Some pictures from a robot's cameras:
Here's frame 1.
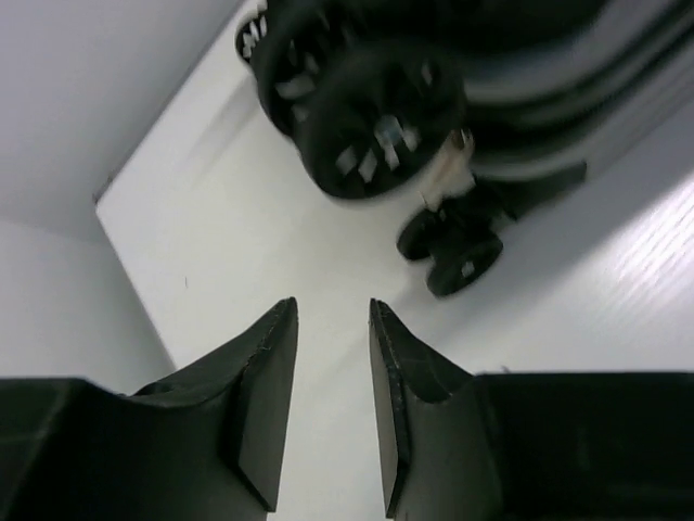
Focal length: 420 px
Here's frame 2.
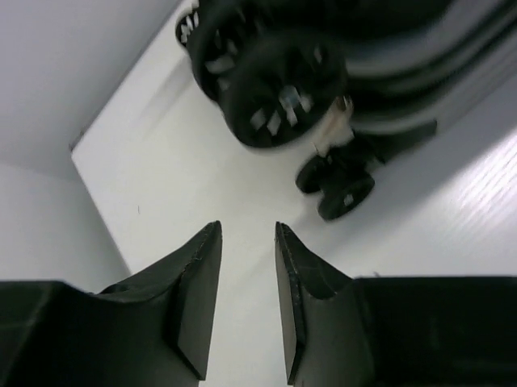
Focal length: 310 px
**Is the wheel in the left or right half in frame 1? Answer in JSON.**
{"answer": "right"}

